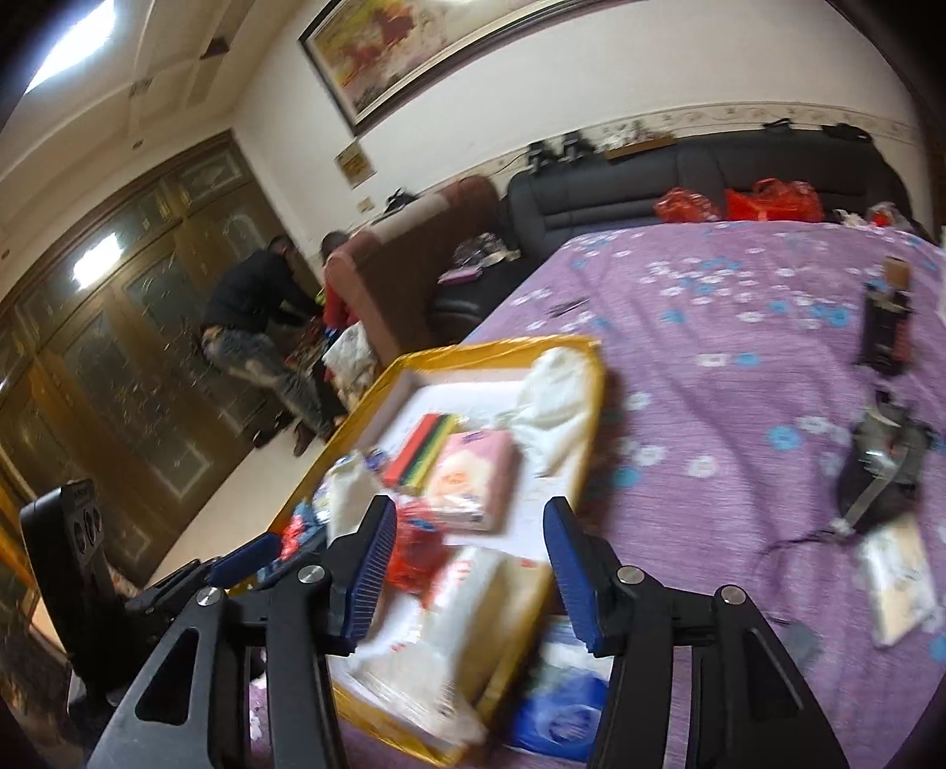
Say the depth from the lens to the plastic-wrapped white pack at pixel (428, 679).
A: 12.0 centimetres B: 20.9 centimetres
A: 12.0 centimetres

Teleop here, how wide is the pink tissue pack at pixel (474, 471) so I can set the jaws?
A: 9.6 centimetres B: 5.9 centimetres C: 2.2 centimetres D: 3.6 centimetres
B: 5.9 centimetres

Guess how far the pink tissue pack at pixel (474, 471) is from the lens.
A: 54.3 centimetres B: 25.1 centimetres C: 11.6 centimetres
B: 25.1 centimetres

